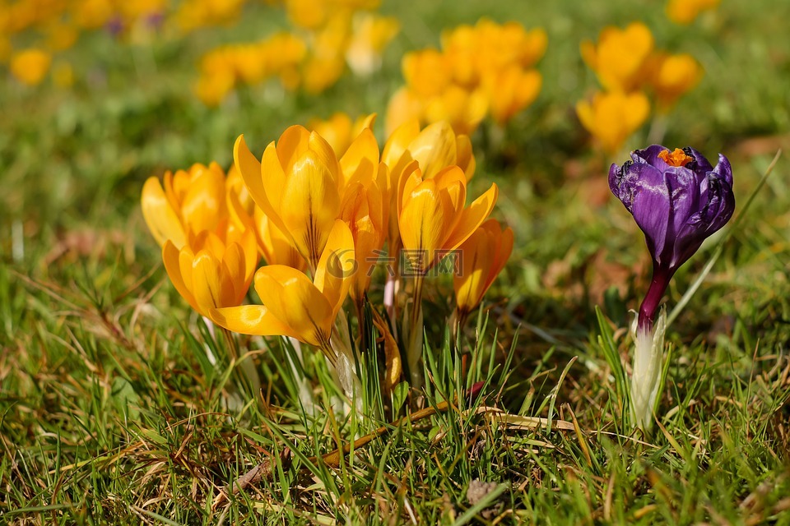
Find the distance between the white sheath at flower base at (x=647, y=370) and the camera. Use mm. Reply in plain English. Somewhere near 323 millimeters.
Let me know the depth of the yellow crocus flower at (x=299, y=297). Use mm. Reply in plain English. 293 millimeters.
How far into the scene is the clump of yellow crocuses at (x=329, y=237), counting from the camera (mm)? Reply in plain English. Around 299 millimeters.
